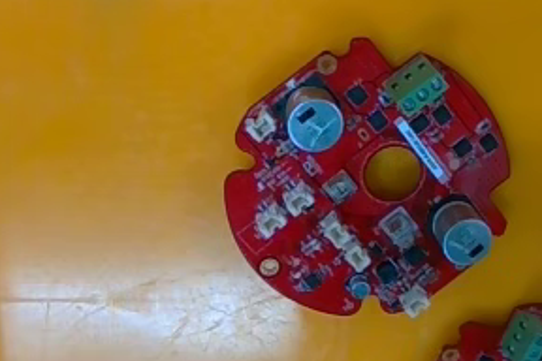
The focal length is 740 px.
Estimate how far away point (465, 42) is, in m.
0.231
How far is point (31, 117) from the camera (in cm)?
23.2
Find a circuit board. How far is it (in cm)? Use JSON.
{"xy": [317, 226], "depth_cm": 23.6}
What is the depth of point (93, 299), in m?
0.257
